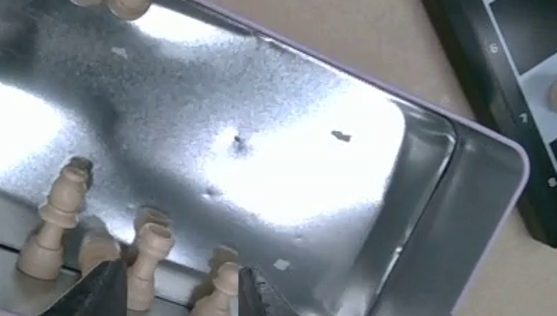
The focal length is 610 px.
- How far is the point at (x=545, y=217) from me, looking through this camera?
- 10.5 inches
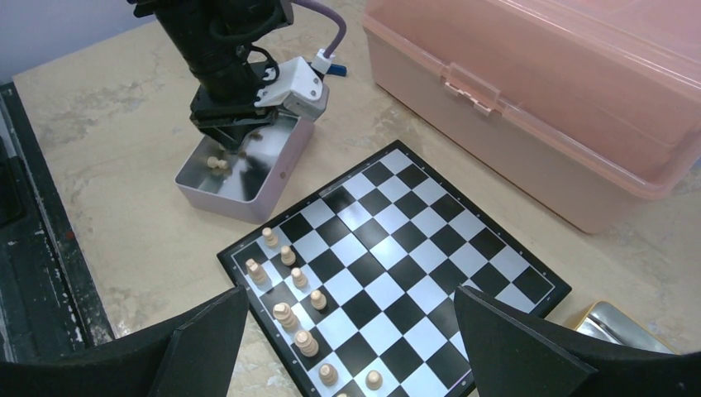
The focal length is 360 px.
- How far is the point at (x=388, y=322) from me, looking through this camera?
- 14.5 inches
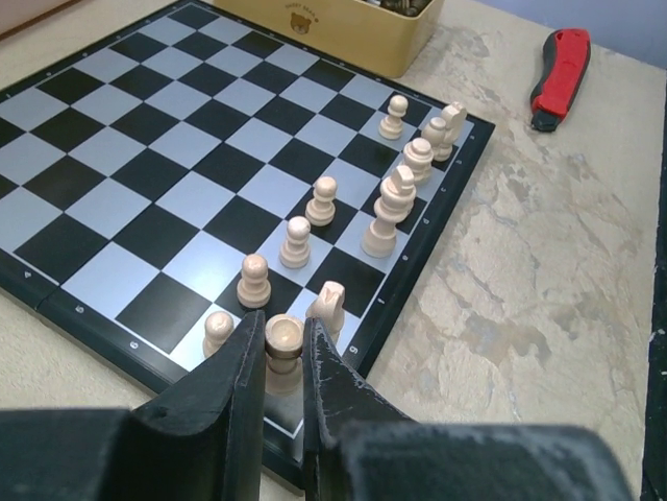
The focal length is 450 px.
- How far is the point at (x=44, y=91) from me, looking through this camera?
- 11.0 inches
